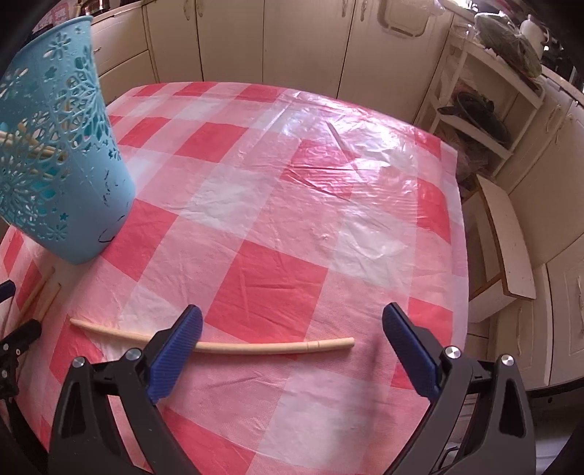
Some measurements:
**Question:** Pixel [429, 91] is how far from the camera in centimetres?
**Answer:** 62.4

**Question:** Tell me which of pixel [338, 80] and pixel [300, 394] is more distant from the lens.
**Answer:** pixel [338, 80]

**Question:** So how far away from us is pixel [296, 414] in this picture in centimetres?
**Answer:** 9.0

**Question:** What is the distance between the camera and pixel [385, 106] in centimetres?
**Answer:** 79.3

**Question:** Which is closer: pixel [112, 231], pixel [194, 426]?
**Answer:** pixel [194, 426]

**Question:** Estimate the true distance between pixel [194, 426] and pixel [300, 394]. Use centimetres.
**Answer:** 6.1

